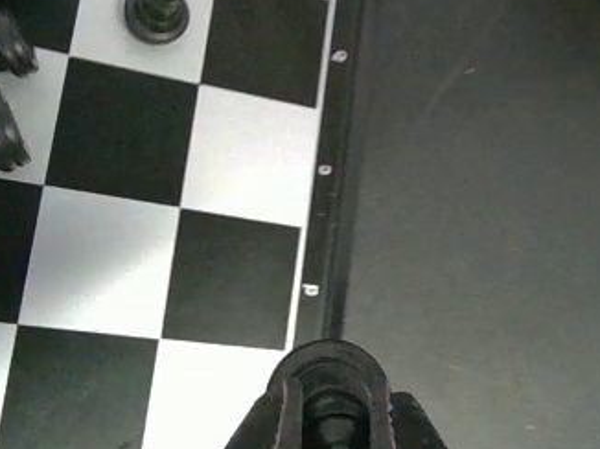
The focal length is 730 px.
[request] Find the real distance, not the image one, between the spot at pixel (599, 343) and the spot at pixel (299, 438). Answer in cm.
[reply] Looks like 18.2cm.
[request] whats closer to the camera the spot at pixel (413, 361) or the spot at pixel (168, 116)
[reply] The spot at pixel (168, 116) sits closer.
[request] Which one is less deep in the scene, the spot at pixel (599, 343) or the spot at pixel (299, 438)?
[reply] The spot at pixel (299, 438), by the look of it.
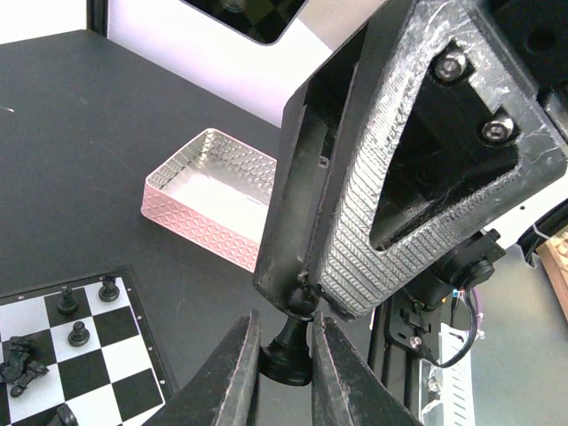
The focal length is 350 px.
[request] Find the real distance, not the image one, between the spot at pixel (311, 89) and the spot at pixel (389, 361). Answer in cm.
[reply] Looks like 36.7cm.
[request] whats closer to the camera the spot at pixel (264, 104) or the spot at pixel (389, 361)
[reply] The spot at pixel (389, 361) sits closer.
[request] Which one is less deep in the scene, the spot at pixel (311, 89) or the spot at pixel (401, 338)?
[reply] The spot at pixel (311, 89), by the look of it.
